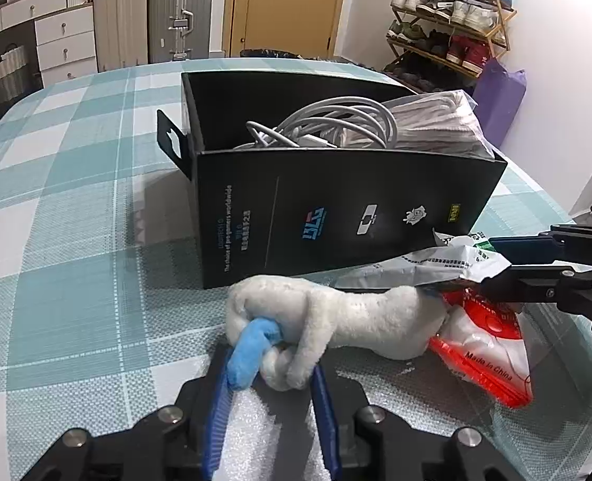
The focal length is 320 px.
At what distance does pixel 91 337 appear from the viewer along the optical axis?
0.121 metres

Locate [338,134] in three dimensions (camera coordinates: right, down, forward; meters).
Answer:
(0.023, -0.057, 0.167)

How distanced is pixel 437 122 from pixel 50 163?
11.67 inches

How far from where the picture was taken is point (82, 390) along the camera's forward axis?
0.335 feet

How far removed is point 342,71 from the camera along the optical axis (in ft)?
1.797

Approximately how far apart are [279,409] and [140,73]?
509mm

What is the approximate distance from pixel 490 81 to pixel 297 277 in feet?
4.787

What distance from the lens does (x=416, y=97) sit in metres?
0.184

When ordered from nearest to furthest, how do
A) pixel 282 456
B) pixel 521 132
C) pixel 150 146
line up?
pixel 282 456, pixel 150 146, pixel 521 132

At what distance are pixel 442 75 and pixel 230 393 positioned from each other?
1.850m

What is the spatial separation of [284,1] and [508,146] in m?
1.839

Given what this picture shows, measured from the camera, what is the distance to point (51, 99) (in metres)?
0.334

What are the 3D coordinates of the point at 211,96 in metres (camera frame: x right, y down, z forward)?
(-0.054, -0.097, 0.196)

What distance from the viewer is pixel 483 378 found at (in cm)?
11.2

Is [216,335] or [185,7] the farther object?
[185,7]

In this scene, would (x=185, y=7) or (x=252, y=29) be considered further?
(x=252, y=29)

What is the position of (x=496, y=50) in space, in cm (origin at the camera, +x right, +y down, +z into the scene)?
(97.5, -93.6, 113.8)

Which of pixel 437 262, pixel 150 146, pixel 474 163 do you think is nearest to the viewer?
pixel 437 262

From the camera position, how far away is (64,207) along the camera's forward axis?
0.179 metres

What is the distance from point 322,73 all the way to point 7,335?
21.87 inches

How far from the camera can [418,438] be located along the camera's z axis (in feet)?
0.222

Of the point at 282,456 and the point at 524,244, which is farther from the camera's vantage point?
the point at 524,244

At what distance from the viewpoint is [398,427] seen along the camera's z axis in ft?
0.226
